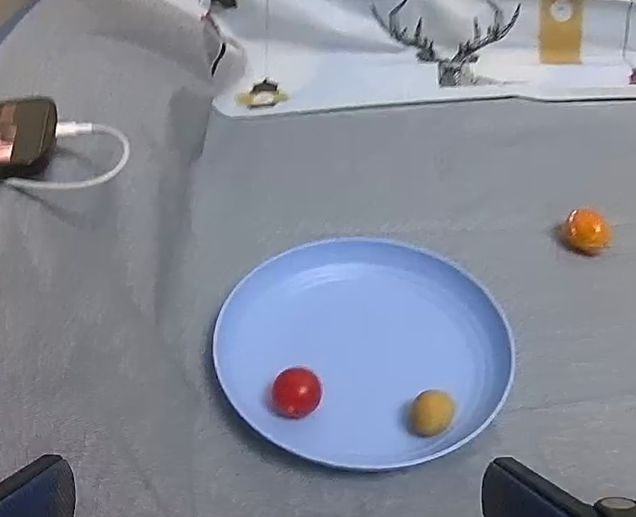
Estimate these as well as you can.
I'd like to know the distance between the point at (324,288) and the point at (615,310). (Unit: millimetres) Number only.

236

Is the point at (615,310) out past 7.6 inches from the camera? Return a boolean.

true

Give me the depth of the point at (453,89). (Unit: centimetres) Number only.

70.3

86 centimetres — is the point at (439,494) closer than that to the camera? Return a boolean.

true

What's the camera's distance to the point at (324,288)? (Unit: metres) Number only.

0.469

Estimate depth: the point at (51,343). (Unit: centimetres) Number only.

30.2

